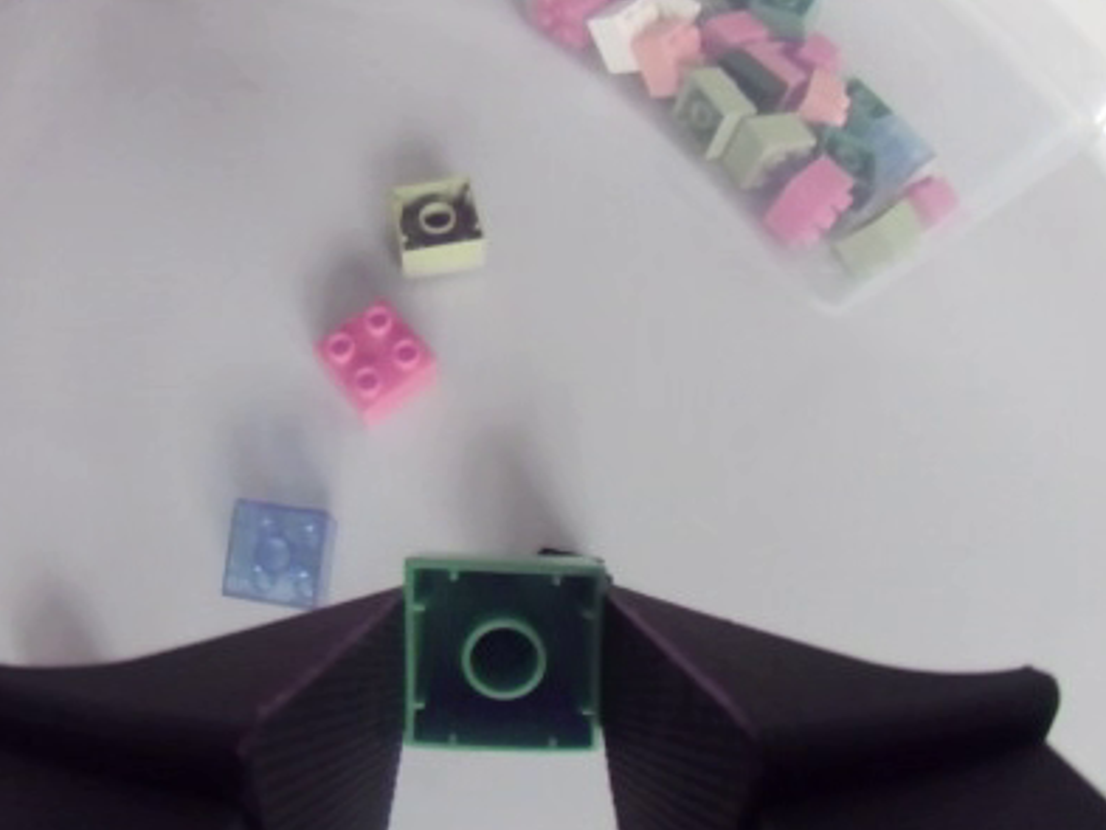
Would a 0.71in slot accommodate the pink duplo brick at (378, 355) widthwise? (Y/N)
N.
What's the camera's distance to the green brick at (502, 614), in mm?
103
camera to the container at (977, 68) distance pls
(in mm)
117
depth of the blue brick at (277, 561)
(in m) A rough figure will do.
0.19
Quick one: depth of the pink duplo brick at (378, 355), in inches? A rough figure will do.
8
